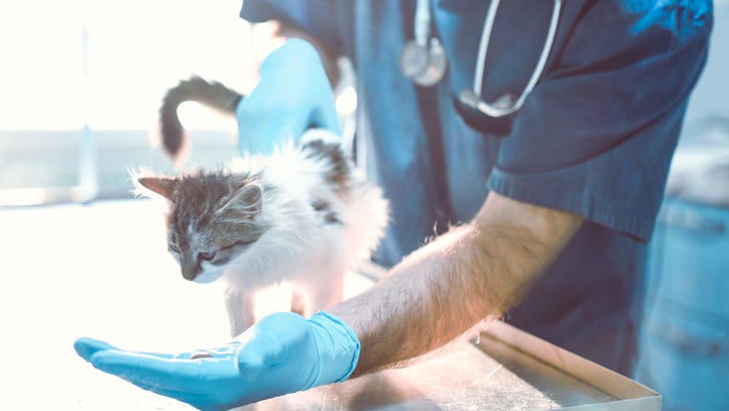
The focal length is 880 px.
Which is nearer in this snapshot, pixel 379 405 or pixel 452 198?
pixel 379 405

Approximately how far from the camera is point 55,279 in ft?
3.23

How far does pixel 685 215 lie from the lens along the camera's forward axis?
1.80m

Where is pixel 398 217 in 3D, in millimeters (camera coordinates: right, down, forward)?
(36, 13, 951)

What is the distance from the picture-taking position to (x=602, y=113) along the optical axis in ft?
2.55

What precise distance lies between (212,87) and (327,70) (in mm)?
154

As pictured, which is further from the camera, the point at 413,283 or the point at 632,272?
the point at 632,272

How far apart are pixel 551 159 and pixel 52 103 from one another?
0.57 meters

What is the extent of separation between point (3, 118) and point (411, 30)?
0.54m

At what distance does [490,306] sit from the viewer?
31.1 inches

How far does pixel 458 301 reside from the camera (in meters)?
0.76

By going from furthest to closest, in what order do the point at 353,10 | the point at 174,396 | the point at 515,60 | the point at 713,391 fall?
the point at 713,391, the point at 353,10, the point at 515,60, the point at 174,396

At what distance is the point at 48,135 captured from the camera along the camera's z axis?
1.09m

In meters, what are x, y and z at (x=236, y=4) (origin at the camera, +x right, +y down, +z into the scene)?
(-0.15, -0.23, 1.01)

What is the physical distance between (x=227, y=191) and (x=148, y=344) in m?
0.16

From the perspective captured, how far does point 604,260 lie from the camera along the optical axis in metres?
0.89

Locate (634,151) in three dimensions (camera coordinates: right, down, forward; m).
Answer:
(0.23, -0.05, 0.78)

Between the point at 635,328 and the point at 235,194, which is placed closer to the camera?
the point at 235,194

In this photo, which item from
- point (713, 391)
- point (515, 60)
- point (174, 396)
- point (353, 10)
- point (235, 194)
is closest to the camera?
point (174, 396)

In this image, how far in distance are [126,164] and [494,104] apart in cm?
38

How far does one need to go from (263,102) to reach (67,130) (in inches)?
13.3

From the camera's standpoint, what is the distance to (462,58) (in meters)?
0.88

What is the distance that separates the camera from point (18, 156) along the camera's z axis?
112 cm
